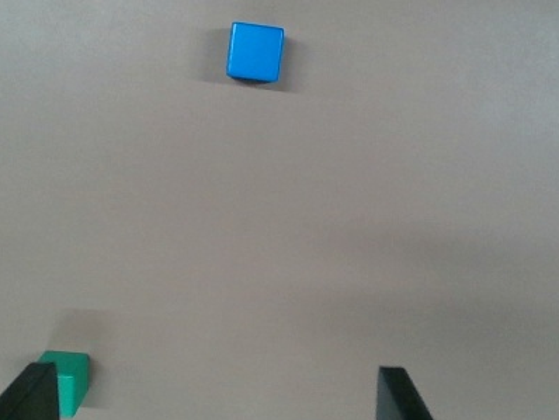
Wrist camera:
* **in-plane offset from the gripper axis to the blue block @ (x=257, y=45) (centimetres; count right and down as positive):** 1.3, -14.6
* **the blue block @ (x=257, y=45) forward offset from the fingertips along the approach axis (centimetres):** 36.1
